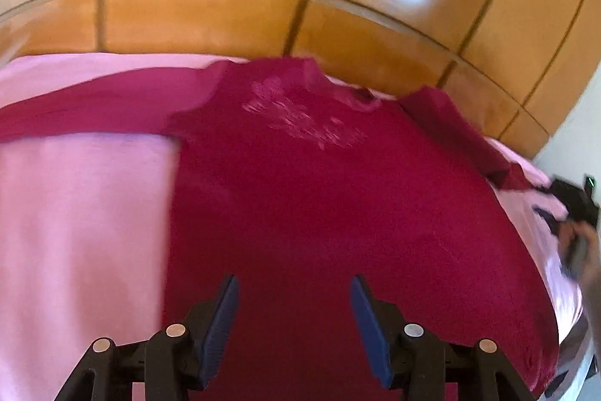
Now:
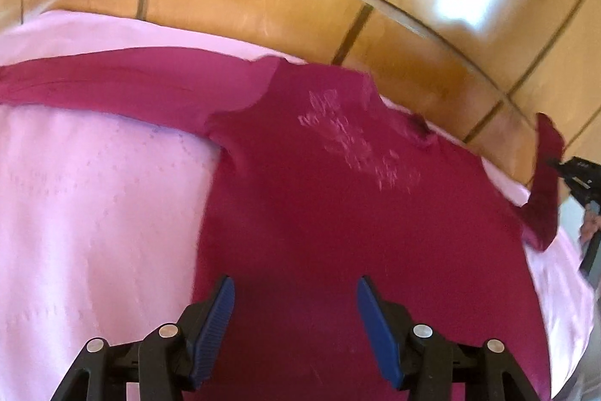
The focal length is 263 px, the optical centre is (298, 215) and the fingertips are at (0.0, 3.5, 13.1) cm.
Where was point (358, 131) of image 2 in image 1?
[300, 107]
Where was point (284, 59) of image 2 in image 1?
[230, 61]
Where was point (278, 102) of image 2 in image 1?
[227, 96]
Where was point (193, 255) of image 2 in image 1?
[166, 237]
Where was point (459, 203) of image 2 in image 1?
[410, 153]
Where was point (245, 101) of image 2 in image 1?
[198, 101]
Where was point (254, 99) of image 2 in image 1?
[206, 98]
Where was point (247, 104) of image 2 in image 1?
[200, 103]
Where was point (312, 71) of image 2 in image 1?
[254, 66]
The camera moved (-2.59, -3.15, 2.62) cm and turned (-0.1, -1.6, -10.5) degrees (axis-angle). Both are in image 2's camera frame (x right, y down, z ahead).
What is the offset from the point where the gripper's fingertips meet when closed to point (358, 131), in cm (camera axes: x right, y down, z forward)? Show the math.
In image 1: (300, 107)
Lens distortion: small
With the camera's turn undone = (300, 107) rotated by (0.1, 1.6, 10.5) degrees = (327, 109)
Disparity in x = 327 - 358 = -31 px
Pixels from centre = 327 - 298 = 29 px
Depth = (focal length × move right - pixels from centre × move ahead) / disparity = (263 × (-2.59) - 29 × 2.62) / (-31) = (-681.17 - 75.98) / (-31) = -757.15 / (-31) = 24.4 cm
Right of the camera ≈ 5.9 cm
Down from the camera ≈ -8.2 cm
Offset = (right, down, depth) - fingertips = (5.9, -8.2, 24.4) - (0.0, 3.5, 13.1) = (5.9, -11.7, 11.3) cm
Between the fingers? no
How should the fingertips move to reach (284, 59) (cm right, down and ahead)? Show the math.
In image 1: (230, 61)
Lens distortion: too large to triangulate
Depth ≈ 27.6 cm
Right of the camera ≈ -1.6 cm
Down from the camera ≈ -18.6 cm
Offset = (right, down, depth) - fingertips = (-1.6, -18.6, 27.6) - (0.0, 3.5, 13.1) = (-1.6, -22.1, 14.5) cm
Between the fingers? no
